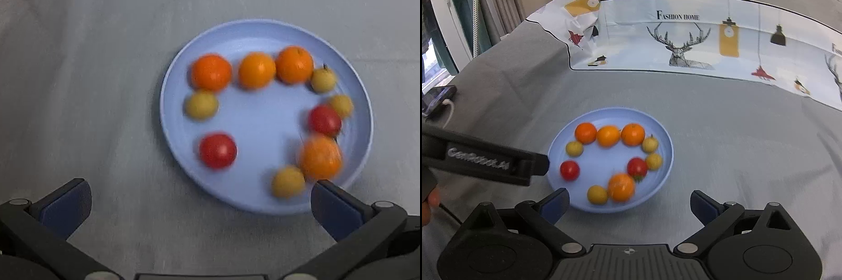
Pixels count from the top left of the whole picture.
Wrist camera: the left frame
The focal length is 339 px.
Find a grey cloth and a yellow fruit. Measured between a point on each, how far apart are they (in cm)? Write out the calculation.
Grey cloth: pixel (32, 24), depth ≈ 27.3 cm
Yellow fruit: pixel (288, 182), depth ≈ 26.1 cm
Gap in the image plane ≈ 26.1 cm
Depth gap = 27.3 - 26.1 = 1.2 cm
Total distance = √(gap in the image plane² + depth gap²) = √(26.1² + 1.2²) = 26.1 cm
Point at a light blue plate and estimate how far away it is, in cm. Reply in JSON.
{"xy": [259, 125], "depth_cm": 30.6}
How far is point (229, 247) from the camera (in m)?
0.25
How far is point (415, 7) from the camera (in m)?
0.40
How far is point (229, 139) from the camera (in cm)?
27.6
